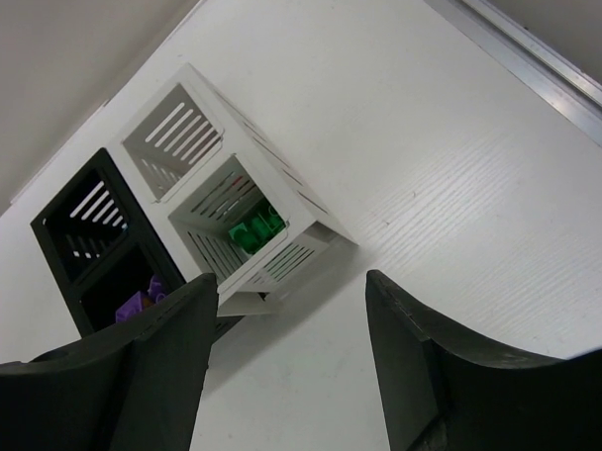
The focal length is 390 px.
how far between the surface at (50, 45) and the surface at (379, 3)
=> approximately 15.6 inches
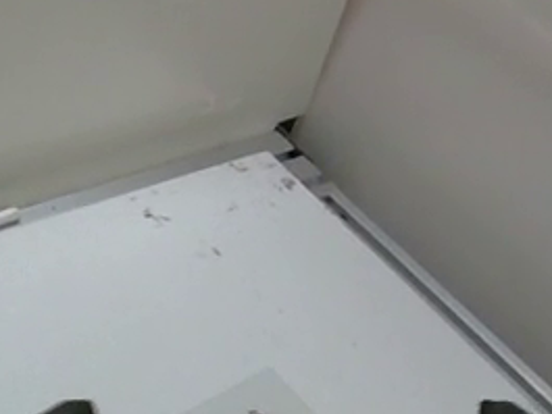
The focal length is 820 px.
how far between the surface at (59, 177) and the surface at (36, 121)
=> approximately 1.7 inches
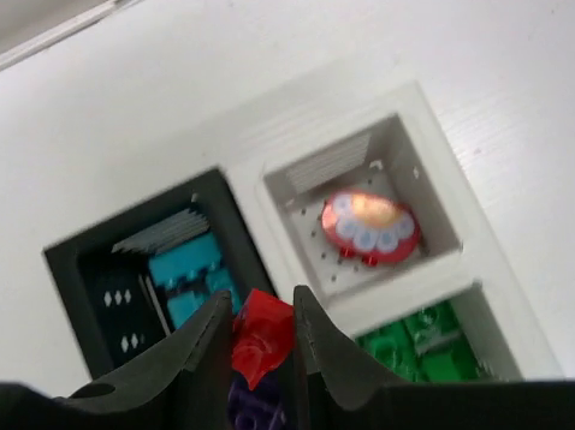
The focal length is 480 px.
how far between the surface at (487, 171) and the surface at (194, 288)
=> approximately 9.1 inches
